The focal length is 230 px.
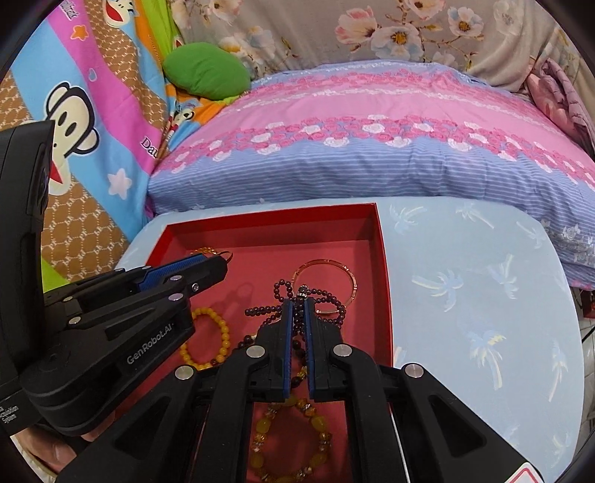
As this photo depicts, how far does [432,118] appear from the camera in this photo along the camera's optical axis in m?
0.322

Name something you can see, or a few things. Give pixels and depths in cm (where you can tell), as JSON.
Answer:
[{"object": "floral bed", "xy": [372, 141], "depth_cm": 29.1}, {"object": "dark purple bead strand", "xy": [298, 297]}]

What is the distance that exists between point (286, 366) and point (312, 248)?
169mm

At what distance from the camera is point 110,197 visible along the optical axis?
305mm

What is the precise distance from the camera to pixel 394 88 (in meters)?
0.473

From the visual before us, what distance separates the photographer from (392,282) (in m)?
0.192

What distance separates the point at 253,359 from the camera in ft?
0.243

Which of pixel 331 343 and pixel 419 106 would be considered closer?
pixel 331 343

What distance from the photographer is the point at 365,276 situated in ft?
0.662

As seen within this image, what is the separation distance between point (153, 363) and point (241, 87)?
2.941ft

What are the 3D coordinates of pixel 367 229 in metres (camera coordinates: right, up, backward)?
(0.066, 0.020, -0.215)

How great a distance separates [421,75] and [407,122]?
0.515 metres

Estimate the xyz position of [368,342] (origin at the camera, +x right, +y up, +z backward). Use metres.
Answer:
(0.055, -0.072, -0.165)

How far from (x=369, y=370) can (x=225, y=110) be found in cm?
75.1

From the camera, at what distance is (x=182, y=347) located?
191 millimetres

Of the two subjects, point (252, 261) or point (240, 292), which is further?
point (252, 261)

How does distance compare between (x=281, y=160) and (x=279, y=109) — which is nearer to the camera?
(x=281, y=160)

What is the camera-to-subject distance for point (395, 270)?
0.652 ft
